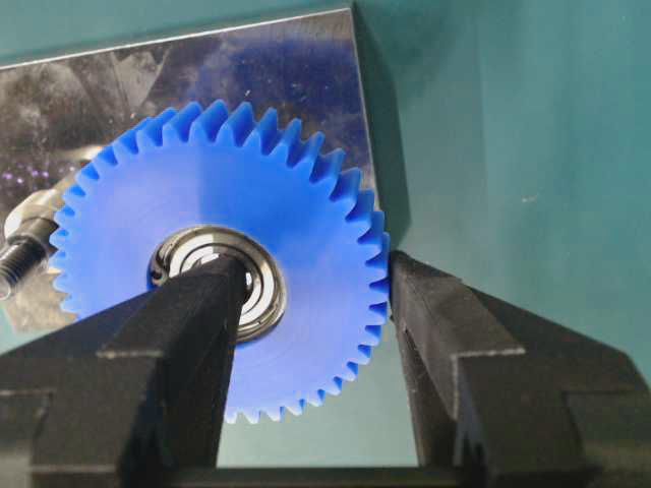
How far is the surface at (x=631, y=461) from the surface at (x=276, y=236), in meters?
Somewhere around 0.083 meters.
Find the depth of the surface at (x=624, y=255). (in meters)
The surface at (x=624, y=255) sits about 0.249 meters away.
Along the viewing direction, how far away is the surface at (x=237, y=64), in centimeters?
20.9 centimeters from the camera.
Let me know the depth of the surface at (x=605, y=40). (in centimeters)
Maybe 21.4 centimeters.
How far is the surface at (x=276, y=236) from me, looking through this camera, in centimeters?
14.0 centimeters, roughly.
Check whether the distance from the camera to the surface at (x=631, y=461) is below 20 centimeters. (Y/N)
Y
